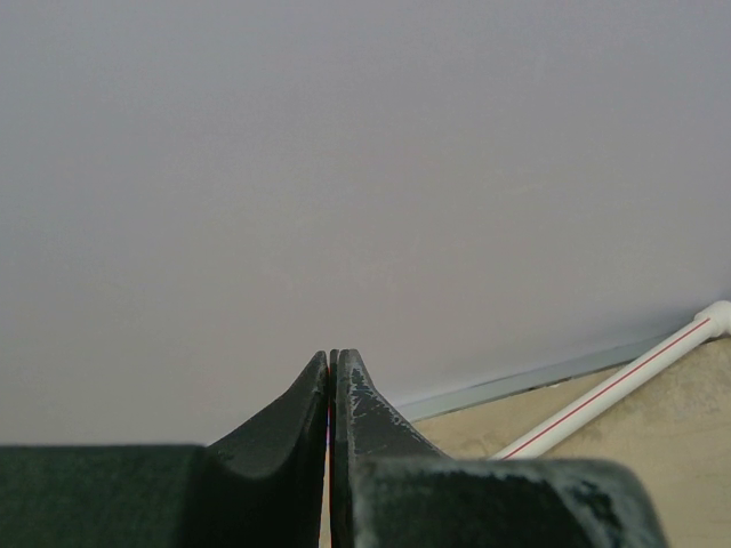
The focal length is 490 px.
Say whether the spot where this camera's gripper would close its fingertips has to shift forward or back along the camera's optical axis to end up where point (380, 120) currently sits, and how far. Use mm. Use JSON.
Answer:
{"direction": "forward", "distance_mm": 191}

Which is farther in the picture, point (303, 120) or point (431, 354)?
point (431, 354)

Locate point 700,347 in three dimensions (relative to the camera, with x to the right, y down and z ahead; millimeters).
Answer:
(407, 89, 589)

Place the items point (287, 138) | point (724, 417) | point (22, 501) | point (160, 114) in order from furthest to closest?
point (724, 417) > point (287, 138) > point (160, 114) > point (22, 501)

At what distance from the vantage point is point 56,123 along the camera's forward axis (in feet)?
0.97

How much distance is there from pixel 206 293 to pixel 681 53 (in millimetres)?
412

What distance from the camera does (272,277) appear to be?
410mm

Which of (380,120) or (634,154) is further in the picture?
(634,154)

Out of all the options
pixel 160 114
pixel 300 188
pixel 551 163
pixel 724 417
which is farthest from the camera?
pixel 724 417

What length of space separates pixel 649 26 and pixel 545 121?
0.297 feet

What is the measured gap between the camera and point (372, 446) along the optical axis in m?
0.08

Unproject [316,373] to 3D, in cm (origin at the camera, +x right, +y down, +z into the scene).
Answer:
(-1.2, 2.5, 12.4)

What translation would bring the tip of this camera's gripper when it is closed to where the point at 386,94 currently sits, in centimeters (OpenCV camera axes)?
(2.2, -14.6, 18.0)

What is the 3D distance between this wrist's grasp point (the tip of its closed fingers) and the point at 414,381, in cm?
42.8

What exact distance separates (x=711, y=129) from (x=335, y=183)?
12.97 inches

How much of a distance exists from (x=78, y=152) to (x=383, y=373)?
0.36m

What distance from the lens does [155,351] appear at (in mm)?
437

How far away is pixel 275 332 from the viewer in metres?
0.46

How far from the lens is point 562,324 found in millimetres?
554

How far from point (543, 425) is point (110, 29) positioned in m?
0.51

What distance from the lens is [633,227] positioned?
474 mm

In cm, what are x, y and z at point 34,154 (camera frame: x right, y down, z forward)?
(-20.7, -7.5, 30.4)

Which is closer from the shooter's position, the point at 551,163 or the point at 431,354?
the point at 551,163

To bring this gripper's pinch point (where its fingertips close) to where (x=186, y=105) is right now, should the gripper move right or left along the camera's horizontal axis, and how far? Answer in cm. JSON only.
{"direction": "left", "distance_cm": 10.3}

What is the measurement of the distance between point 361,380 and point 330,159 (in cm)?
25.6

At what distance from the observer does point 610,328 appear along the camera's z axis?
0.58 meters

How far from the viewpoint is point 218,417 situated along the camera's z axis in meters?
0.52
